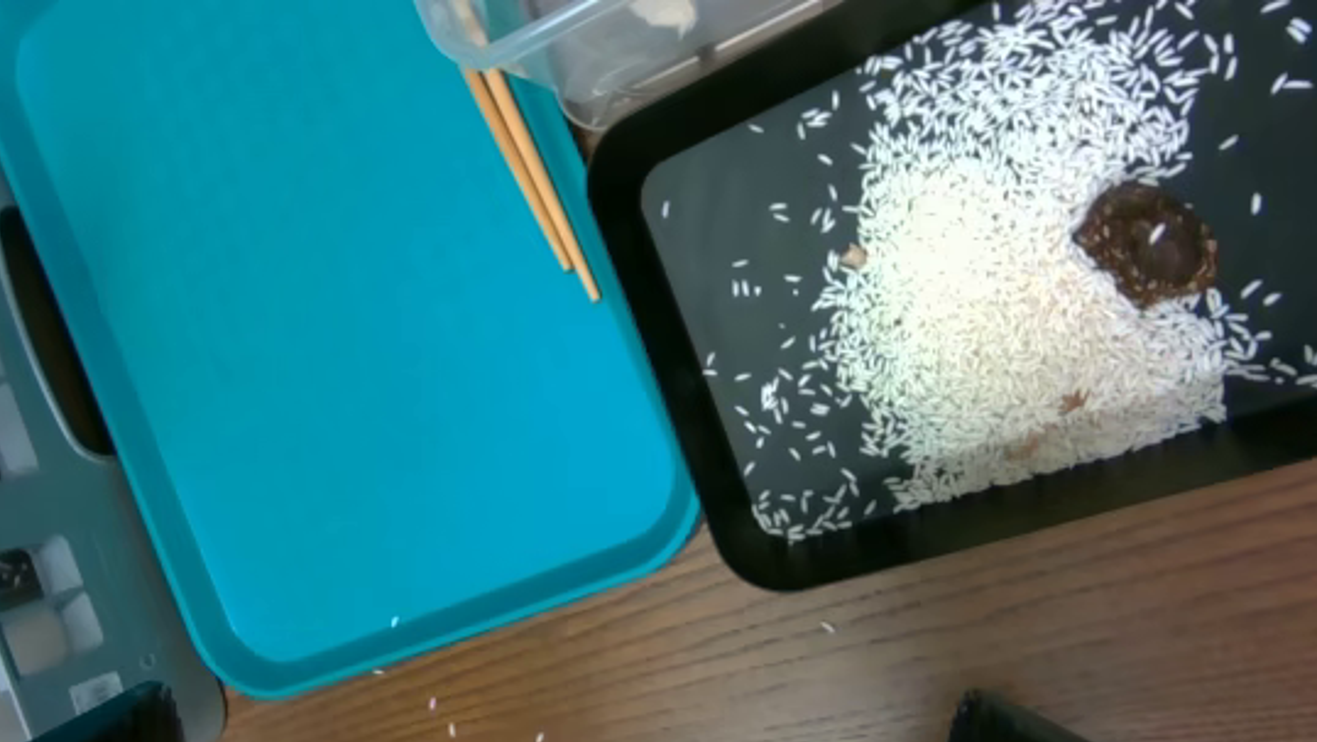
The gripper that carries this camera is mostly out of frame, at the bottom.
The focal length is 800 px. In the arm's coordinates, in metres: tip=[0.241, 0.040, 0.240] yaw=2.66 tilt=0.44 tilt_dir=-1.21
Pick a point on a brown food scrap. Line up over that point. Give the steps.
Brown food scrap: pixel (1146, 241)
Where the gripper would land: (765, 444)
Gap right in the image ≈ 0.120 m
Gap up in the image ≈ 0.076 m
Image right, in the arm's axes = (cos(yaw), sin(yaw)) = (cos(2.66), sin(2.66)) = (-0.886, 0.463)
Image up, in the arm's axes = (-sin(yaw), cos(yaw)) = (-0.463, -0.886)
Move = gap right × image right + gap up × image up = 0.120 × (-0.886, 0.463) + 0.076 × (-0.463, -0.886) = (-0.142, -0.012) m
Target = tip + move = (0.241, 0.040) + (-0.142, -0.012) = (0.099, 0.028) m
Length of the move = √((-0.142)² + (-0.012)²) = 0.143 m
Lined up already (within 0.02 m)? 0.143 ≥ 0.02, so no
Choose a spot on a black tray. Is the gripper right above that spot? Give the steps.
Black tray: pixel (1288, 424)
Where the gripper would land: (765, 444)
Gap right in the image ≈ 0.167 m
Gap up in the image ≈ 0.017 m
Image right, in the arm's axes = (cos(yaw), sin(yaw)) = (cos(2.66), sin(2.66)) = (-0.886, 0.463)
Image up, in the arm's axes = (-sin(yaw), cos(yaw)) = (-0.463, -0.886)
Move = gap right × image right + gap up × image up = 0.167 × (-0.886, 0.463) + 0.017 × (-0.463, -0.886) = (-0.156, 0.062) m
Target = tip + move = (0.241, 0.040) + (-0.156, 0.062) = (0.085, 0.102) m
Length of the move = √((-0.156)² + 0.062²) = 0.168 m
Lined up (within 0.02 m)? 0.168 ≥ 0.02, so no
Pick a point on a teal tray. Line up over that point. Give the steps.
Teal tray: pixel (375, 390)
Where the gripper would land: (765, 444)
Gap right in the image ≈ -0.187 m
Gap up in the image ≈ 0.015 m
Image right, in the arm's axes = (cos(yaw), sin(yaw)) = (cos(2.66), sin(2.66)) = (-0.886, 0.463)
Image up, in the arm's axes = (-sin(yaw), cos(yaw)) = (-0.463, -0.886)
Move = gap right × image right + gap up × image up = -0.187 × (-0.886, 0.463) + 0.015 × (-0.463, -0.886) = (0.159, -0.100) m
Target = tip + move = (0.241, 0.040) + (0.159, -0.100) = (0.400, -0.060) m
Length of the move = √(0.159² + (-0.100)²) = 0.188 m
Lined up already (within 0.02 m)? 0.188 ≥ 0.02, so no
